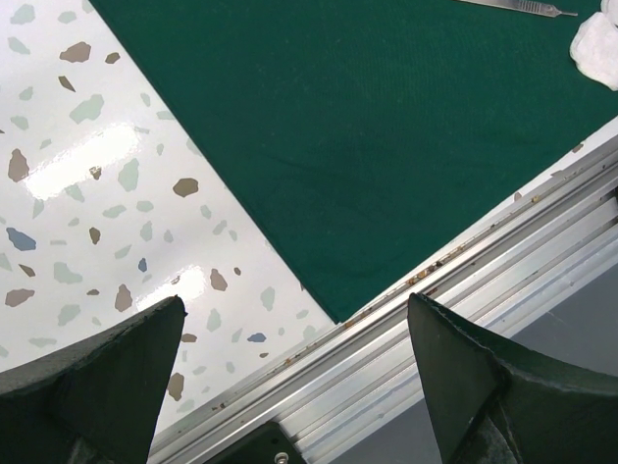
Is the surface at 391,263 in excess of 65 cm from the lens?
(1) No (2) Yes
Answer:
1
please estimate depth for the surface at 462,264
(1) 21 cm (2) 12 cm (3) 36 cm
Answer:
3
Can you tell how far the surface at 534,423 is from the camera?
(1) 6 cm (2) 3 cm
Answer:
1
